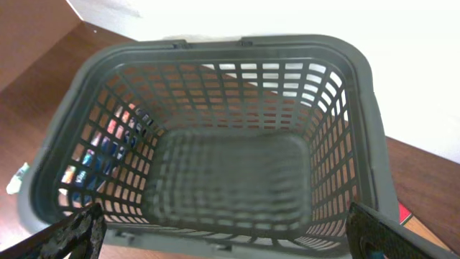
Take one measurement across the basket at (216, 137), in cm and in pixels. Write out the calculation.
Physical size ≈ 42.4 cm
Opposite edges: (44, 148), (385, 145)
Apparent size = √((385 − 44)² + (148 − 145)²) = 341 px
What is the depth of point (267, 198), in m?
0.48
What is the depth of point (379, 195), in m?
0.23
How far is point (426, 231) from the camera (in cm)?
41.9
